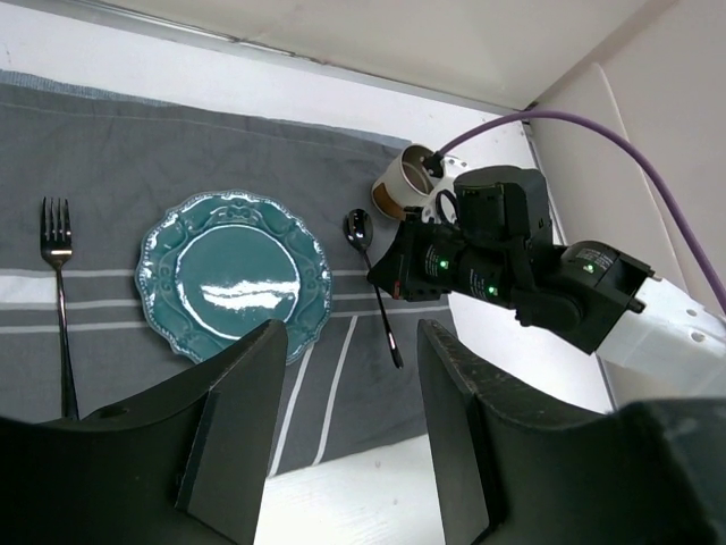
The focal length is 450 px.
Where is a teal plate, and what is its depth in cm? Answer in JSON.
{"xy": [228, 263], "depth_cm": 48.1}
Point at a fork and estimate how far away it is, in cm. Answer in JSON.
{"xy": [57, 250], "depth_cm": 40.1}
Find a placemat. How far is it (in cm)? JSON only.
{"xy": [121, 159], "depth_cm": 45.8}
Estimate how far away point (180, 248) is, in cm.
45.8
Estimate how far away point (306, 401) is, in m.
0.482
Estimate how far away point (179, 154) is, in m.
0.491
